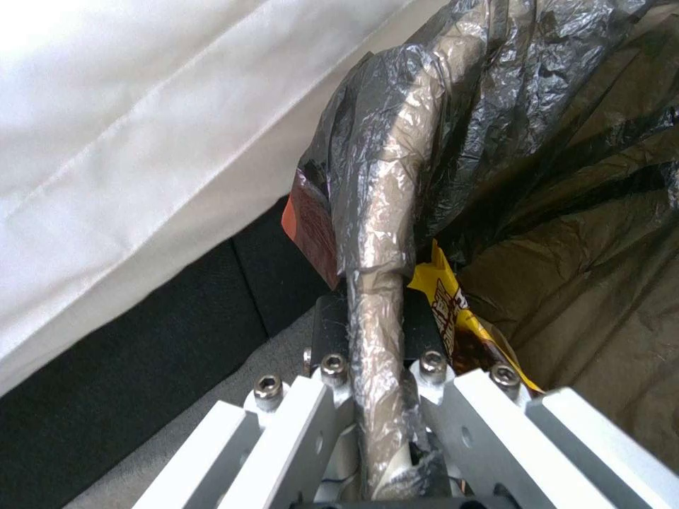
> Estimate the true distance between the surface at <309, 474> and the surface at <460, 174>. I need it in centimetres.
9.0 cm
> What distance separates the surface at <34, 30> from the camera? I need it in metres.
0.127 m
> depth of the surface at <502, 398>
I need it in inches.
3.0 in
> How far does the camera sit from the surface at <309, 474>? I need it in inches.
3.2 in
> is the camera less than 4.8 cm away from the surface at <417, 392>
no
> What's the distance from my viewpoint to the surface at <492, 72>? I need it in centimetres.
11.1 cm
